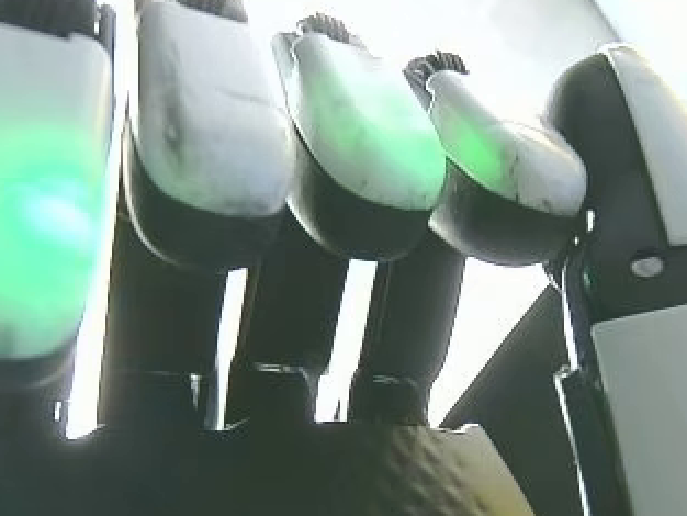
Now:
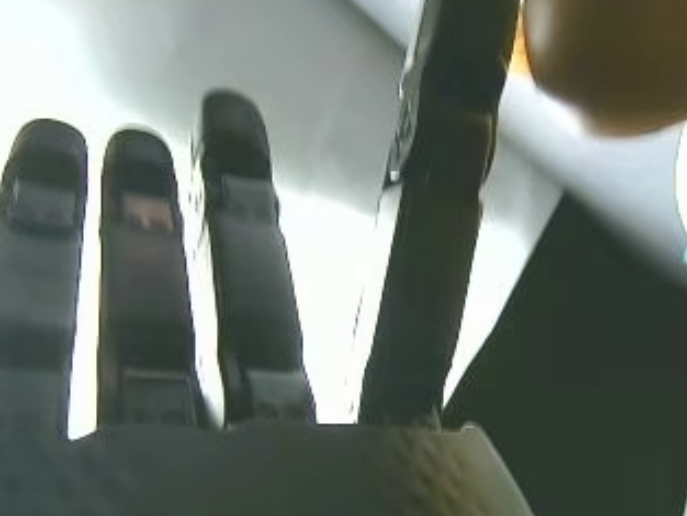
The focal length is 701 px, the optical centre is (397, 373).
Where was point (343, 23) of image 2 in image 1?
out of view
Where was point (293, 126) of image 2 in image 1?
out of view
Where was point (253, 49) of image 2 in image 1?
out of view
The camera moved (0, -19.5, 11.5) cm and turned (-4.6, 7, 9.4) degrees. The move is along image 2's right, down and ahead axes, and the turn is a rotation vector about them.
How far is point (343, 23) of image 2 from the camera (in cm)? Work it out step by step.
Match in image 1: out of view, so can't triangulate
Depth by eye ~ 36.0 cm
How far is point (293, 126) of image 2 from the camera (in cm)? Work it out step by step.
Match in image 1: out of view, so can't triangulate
Depth by eye ~ 36.4 cm
